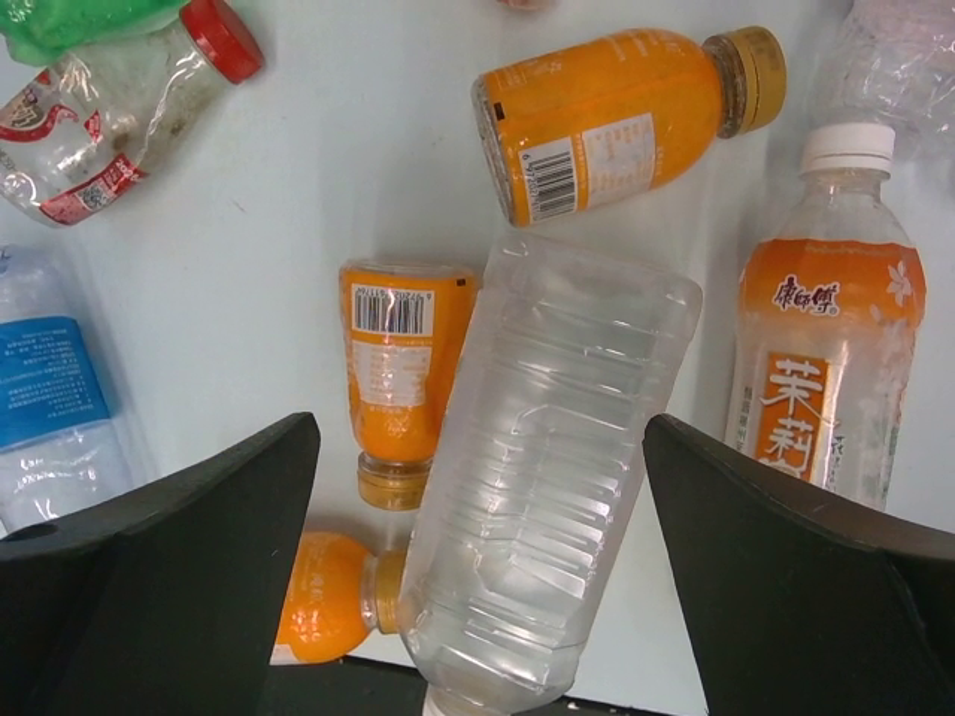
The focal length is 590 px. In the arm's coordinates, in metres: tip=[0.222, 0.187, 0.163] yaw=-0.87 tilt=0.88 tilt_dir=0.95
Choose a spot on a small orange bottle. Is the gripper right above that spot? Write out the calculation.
Small orange bottle: at (406, 312)
Where the gripper would land: (535, 398)
Error right in the image ≈ -0.058 m
Error up in the image ≈ 0.034 m
Image right, in the arm's axes = (cos(yaw), sin(yaw)) = (cos(-0.87), sin(-0.87)) = (0.645, -0.764)
Image up, in the arm's axes = (-sin(yaw), cos(yaw)) = (0.764, 0.645)
Move = error right * image right + error up * image up = -0.058 * (0.645, -0.764) + 0.034 * (0.764, 0.645) = (-0.011, 0.066) m
Target = tip + move = (0.222, 0.187) + (-0.011, 0.066) = (0.211, 0.253) m
Length of the move = sqrt((-0.011)^2 + 0.066^2) = 0.067 m
Lined up (within 0.02 m)? 0.067 >= 0.02, so no
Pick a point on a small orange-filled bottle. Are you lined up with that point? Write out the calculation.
Small orange-filled bottle: at (588, 126)
Where the gripper would land: (535, 398)
Error right in the image ≈ 0.019 m
Error up in the image ≈ 0.100 m
Image right, in the arm's axes = (cos(yaw), sin(yaw)) = (cos(-0.87), sin(-0.87)) = (0.645, -0.764)
Image up, in the arm's axes = (-sin(yaw), cos(yaw)) = (0.764, 0.645)
Move = error right * image right + error up * image up = 0.019 * (0.645, -0.764) + 0.100 * (0.764, 0.645) = (0.089, 0.050) m
Target = tip + move = (0.222, 0.187) + (0.089, 0.050) = (0.311, 0.237) m
Length of the move = sqrt(0.089^2 + 0.050^2) = 0.102 m
Lined up (within 0.02 m)? 0.102 >= 0.02, so no
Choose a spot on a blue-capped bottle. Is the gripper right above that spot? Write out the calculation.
Blue-capped bottle: at (64, 463)
Where the gripper would land: (535, 398)
Error right in the image ≈ -0.264 m
Error up in the image ≈ -0.044 m
Image right, in the arm's axes = (cos(yaw), sin(yaw)) = (cos(-0.87), sin(-0.87)) = (0.645, -0.764)
Image up, in the arm's axes = (-sin(yaw), cos(yaw)) = (0.764, 0.645)
Move = error right * image right + error up * image up = -0.264 * (0.645, -0.764) + (-0.044) * (0.764, 0.645) = (-0.204, 0.173) m
Target = tip + move = (0.222, 0.187) + (-0.204, 0.173) = (0.018, 0.360) m
Length of the move = sqrt((-0.204)^2 + 0.173^2) = 0.267 m
Lined up (within 0.02 m)? 0.267 >= 0.02, so no
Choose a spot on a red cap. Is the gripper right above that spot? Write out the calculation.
Red cap: at (220, 33)
Where the gripper would land: (535, 398)
Error right in the image ≈ -0.160 m
Error up in the image ≈ 0.170 m
Image right, in the arm's axes = (cos(yaw), sin(yaw)) = (cos(-0.87), sin(-0.87)) = (0.645, -0.764)
Image up, in the arm's axes = (-sin(yaw), cos(yaw)) = (0.764, 0.645)
Move = error right * image right + error up * image up = -0.160 * (0.645, -0.764) + 0.170 * (0.764, 0.645) = (0.027, 0.232) m
Target = tip + move = (0.222, 0.187) + (0.027, 0.232) = (0.249, 0.419) m
Length of the move = sqrt(0.027^2 + 0.232^2) = 0.234 m
Lined up (within 0.02 m)? 0.234 >= 0.02, so no
